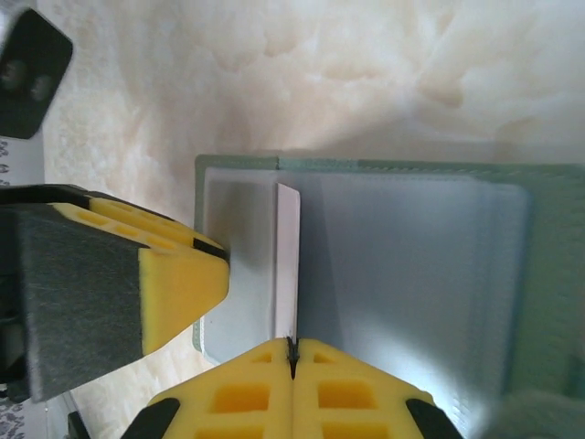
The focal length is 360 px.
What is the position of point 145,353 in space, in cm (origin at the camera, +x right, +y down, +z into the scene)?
(-4.8, 4.3, 11.7)

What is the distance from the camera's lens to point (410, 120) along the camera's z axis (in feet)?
0.342

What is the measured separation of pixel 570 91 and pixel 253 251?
4.48 inches

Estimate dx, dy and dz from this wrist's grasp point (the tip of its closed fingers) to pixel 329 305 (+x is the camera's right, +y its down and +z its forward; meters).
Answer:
(0.012, -0.007, 0.032)

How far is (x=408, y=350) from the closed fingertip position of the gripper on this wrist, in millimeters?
35

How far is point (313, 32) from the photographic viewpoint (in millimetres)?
128

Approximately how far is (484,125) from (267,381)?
80mm

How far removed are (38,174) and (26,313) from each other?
1.830 ft

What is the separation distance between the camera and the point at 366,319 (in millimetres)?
115

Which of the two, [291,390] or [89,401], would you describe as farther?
[89,401]

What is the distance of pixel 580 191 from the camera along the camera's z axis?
0.076 metres

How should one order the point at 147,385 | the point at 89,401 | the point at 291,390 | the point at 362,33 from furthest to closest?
the point at 89,401
the point at 147,385
the point at 362,33
the point at 291,390

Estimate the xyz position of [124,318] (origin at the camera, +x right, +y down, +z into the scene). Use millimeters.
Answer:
(-53, 30, 113)

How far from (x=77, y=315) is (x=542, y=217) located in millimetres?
128

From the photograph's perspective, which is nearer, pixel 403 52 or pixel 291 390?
pixel 291 390

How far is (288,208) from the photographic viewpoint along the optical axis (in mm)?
130

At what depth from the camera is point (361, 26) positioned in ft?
0.373

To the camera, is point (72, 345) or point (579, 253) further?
point (72, 345)

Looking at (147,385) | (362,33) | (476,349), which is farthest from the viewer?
(147,385)

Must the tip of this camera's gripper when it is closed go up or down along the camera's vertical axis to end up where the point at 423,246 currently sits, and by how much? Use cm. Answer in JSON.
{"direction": "up", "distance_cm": 2.9}

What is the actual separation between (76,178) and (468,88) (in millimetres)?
400

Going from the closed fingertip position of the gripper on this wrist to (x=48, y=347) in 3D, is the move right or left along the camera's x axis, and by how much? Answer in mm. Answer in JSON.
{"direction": "left", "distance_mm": 74}

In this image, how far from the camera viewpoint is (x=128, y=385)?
0.306m

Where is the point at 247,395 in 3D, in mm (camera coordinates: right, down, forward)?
(-9, 34, 71)

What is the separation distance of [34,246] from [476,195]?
4.80 inches

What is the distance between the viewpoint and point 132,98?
253 mm

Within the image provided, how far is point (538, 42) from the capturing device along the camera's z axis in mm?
81
